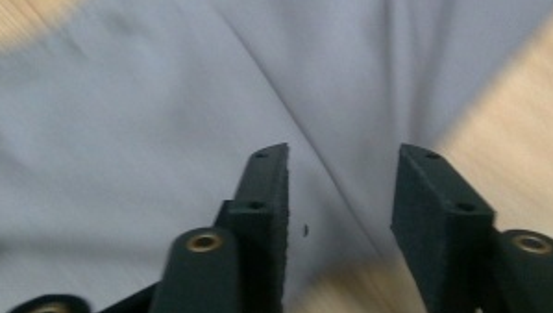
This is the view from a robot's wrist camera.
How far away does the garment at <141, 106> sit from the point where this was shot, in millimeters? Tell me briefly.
Looking through the camera, the garment at <141, 106> is about 173 millimeters away.
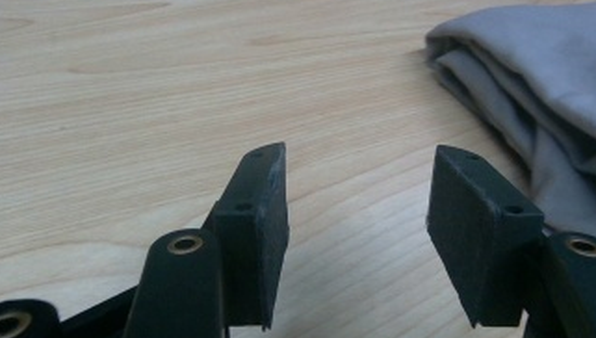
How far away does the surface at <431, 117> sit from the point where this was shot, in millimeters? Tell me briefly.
Looking through the camera, the surface at <431, 117> is about 193 millimeters away.
